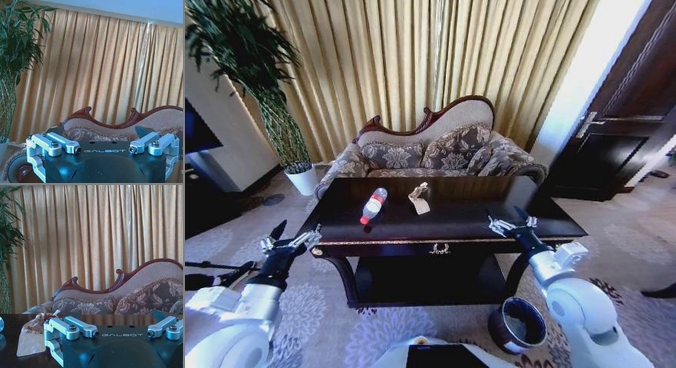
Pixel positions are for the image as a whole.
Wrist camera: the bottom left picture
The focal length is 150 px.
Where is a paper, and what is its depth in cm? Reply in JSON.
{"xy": [31, 334], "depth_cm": 43.0}
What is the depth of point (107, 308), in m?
1.617
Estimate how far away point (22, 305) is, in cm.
259.6
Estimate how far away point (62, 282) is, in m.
2.512
